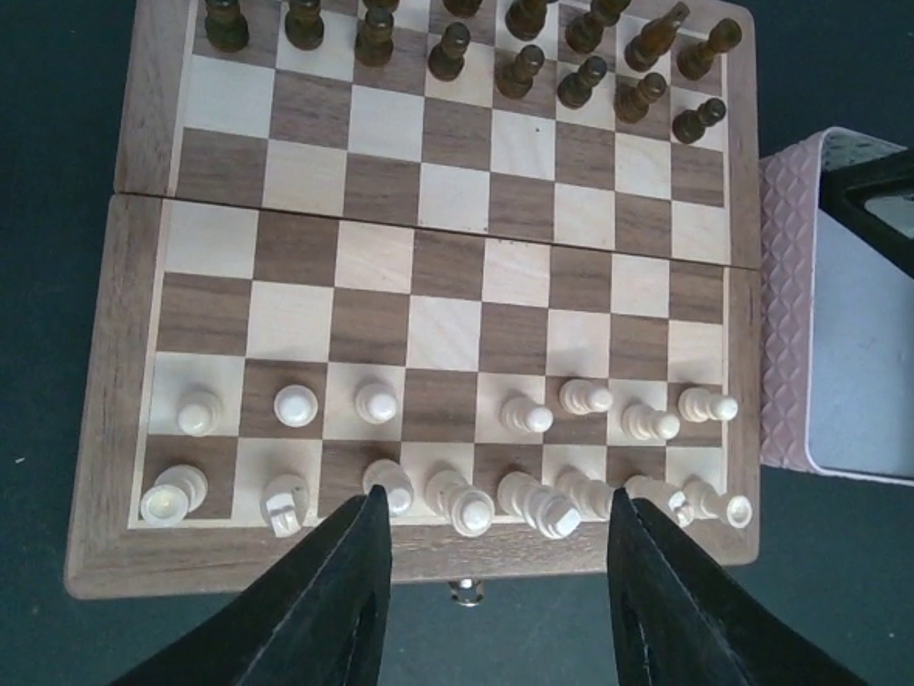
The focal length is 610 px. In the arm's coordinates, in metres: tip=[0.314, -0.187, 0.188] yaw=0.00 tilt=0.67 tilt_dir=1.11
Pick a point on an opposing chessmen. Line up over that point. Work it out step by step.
Opposing chessmen: at (583, 34)
Spot straight below the gripper: (375, 453)
Offset right in the image ~ 0.085 m
Offset up in the image ~ 0.188 m
Image right, in the arm's axes = (cos(yaw), sin(yaw)) = (cos(0.00), sin(0.00)) = (1.000, 0.000)
Image up, in the arm's axes = (-sin(yaw), cos(yaw)) = (0.000, 1.000)
Move = offset right * image right + offset up * image up = 0.085 * (1.000, 0.000) + 0.188 * (0.000, 1.000) = (0.085, 0.188) m
Target = tip + move = (0.314, -0.187) + (0.085, 0.188) = (0.399, 0.001) m
Length of the move = sqrt(0.085**2 + 0.188**2) = 0.206 m
Lined up before the move (within 0.02 m)? 0.206 >= 0.02, so no
